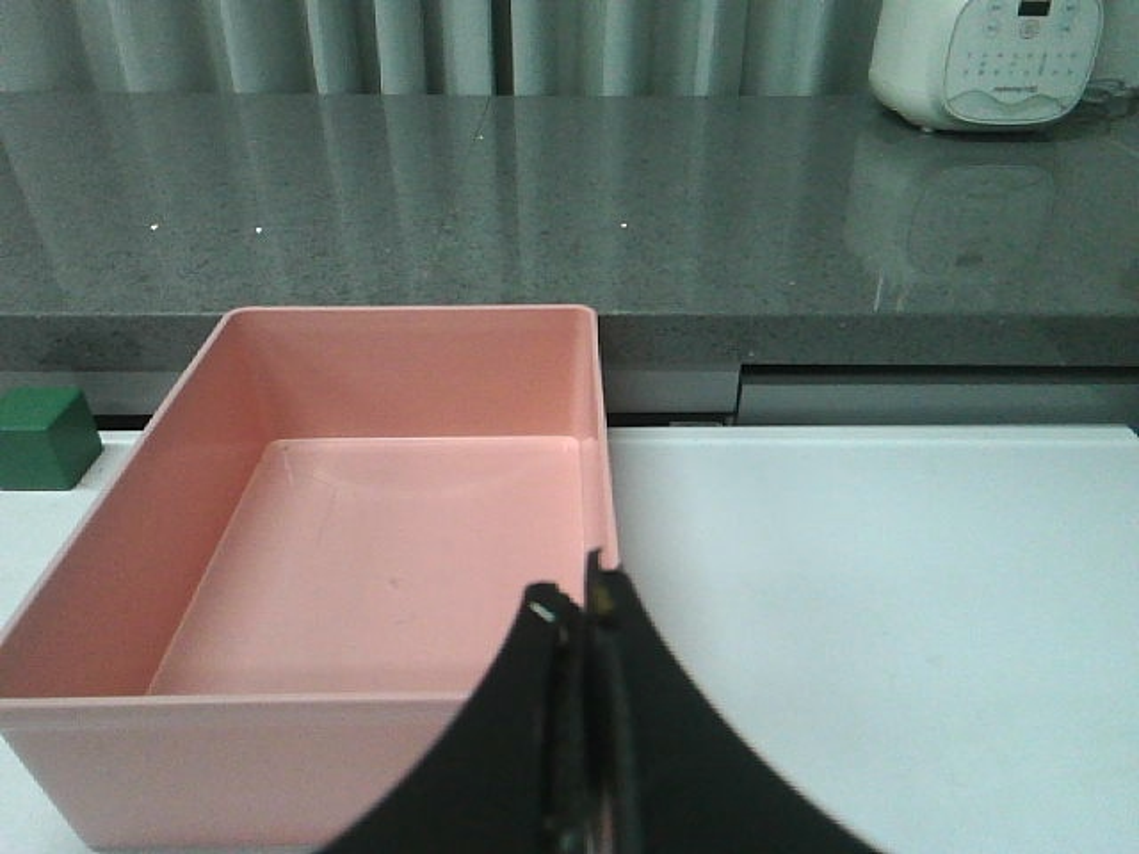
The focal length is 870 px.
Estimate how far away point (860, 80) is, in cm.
112.3
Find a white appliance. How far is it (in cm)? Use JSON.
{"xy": [1008, 63], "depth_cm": 86.6}
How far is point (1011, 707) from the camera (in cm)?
43.1
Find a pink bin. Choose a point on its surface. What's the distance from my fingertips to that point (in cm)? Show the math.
Where the fingertips would meet: at (586, 646), depth ~ 11.7 cm
Pink bin: at (107, 632), depth ~ 40.2 cm
Forward = object depth - fingertip depth = 40.2 - 11.7 = 28.5 cm
Right of the fingertips ~ -21.0 cm
Down from the fingertips ~ 7.1 cm
Straight-line distance = sqrt(forward**2 + right**2 + down**2) = sqrt(28.5**2 + (-21.0)**2 + 7.1**2) = 36.1 cm
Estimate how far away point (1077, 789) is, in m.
0.39
